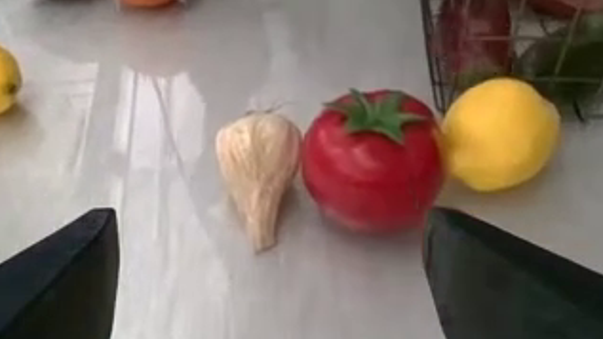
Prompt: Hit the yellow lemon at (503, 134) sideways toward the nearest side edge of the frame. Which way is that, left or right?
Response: right

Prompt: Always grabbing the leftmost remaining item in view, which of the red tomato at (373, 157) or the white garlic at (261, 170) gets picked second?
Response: the red tomato

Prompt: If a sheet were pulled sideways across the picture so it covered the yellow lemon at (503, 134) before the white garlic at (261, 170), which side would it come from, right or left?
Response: right

